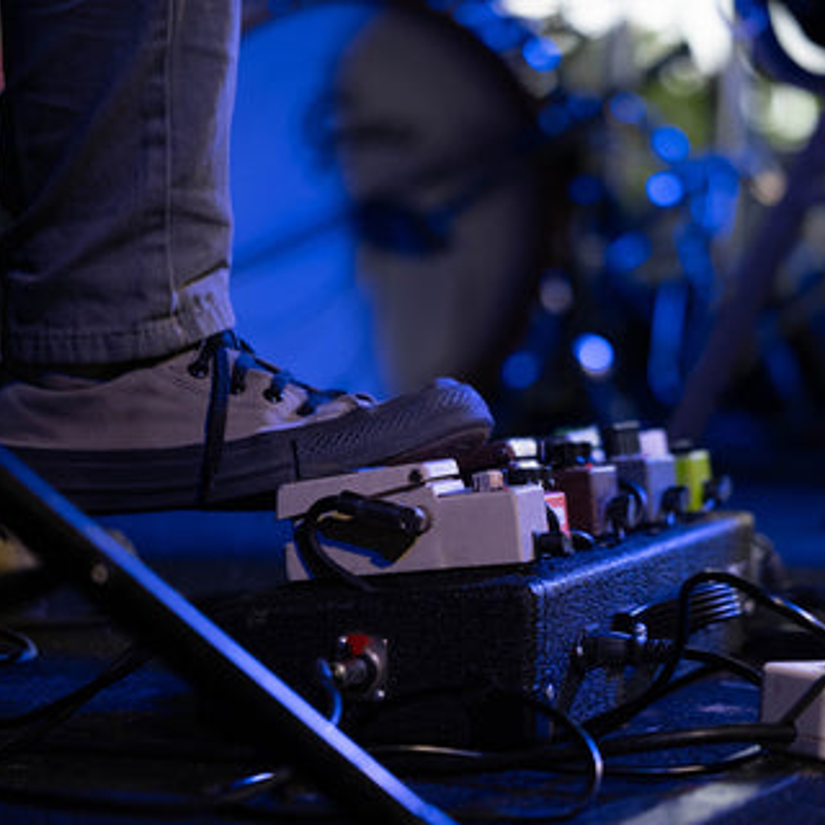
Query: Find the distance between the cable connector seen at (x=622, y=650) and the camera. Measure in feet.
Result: Roughly 3.9 ft.
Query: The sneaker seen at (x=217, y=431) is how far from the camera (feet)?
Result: Roughly 4.2 ft.
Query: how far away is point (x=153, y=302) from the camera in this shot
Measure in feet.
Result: Roughly 4.2 ft.
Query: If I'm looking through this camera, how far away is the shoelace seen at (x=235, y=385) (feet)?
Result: Roughly 4.2 ft.
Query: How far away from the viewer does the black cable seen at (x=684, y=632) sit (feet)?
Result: Roughly 3.9 ft.
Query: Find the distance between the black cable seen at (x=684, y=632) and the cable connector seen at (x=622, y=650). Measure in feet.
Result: Roughly 0.1 ft.
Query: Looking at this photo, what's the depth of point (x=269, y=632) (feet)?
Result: Roughly 3.8 ft.
